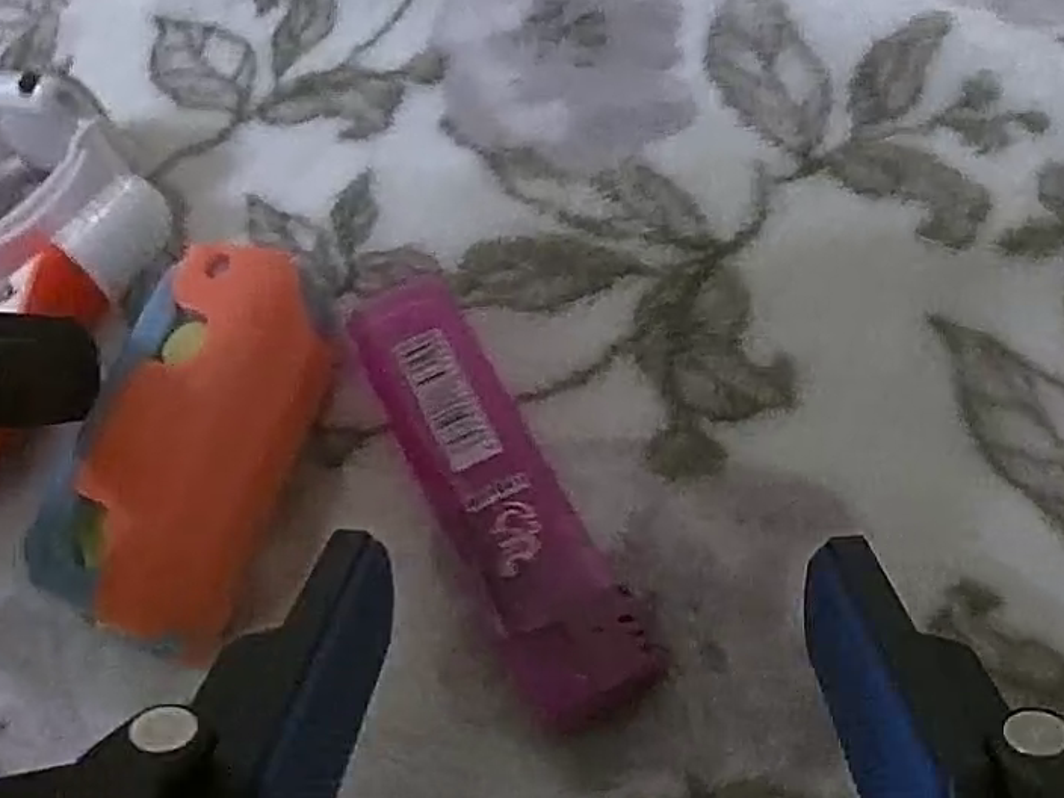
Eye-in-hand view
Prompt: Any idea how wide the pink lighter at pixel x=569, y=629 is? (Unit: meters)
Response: Looks like 0.019 meters.

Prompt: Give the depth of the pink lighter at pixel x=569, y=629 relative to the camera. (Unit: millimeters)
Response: It's about 128 millimeters away.

